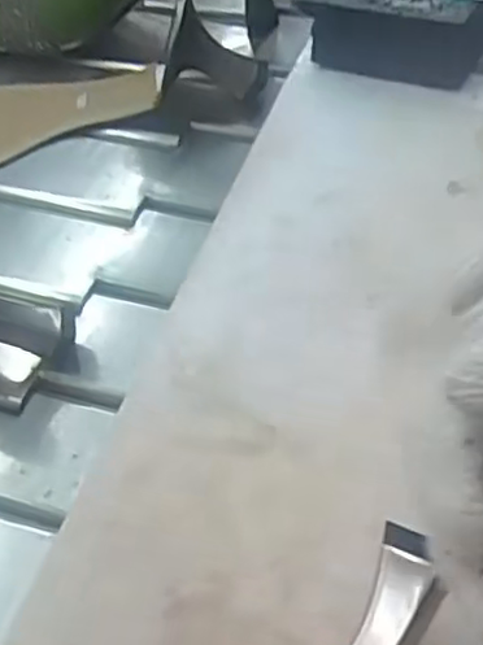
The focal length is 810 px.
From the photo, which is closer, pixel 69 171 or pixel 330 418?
pixel 330 418

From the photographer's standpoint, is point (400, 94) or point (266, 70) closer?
point (400, 94)

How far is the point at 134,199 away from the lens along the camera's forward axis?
18.20 inches

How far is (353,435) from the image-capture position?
0.927 feet

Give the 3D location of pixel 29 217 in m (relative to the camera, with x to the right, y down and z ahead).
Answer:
(-0.117, -0.056, 0.466)

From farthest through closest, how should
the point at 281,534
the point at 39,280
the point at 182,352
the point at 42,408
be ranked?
the point at 39,280, the point at 42,408, the point at 182,352, the point at 281,534

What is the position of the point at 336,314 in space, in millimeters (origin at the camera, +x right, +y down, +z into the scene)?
(38, -2, 322)

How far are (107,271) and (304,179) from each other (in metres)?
0.119

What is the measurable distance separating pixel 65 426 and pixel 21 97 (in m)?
0.245

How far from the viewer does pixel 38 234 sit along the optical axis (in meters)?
0.457

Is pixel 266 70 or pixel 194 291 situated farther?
pixel 266 70

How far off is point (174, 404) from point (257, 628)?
0.092 metres

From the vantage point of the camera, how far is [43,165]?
488mm

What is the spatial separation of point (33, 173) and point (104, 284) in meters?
0.102

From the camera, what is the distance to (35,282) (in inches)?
17.11

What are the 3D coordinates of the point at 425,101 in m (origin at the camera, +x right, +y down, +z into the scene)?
(0.088, -0.103, 0.404)

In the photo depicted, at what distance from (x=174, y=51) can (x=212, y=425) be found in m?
0.269

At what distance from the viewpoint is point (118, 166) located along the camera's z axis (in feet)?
1.566

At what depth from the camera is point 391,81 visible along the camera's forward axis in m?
0.412

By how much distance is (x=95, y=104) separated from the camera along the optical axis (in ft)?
1.664

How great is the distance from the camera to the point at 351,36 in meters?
0.405

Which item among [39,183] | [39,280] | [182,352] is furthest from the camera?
[39,183]

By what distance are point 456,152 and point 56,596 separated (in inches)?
10.07
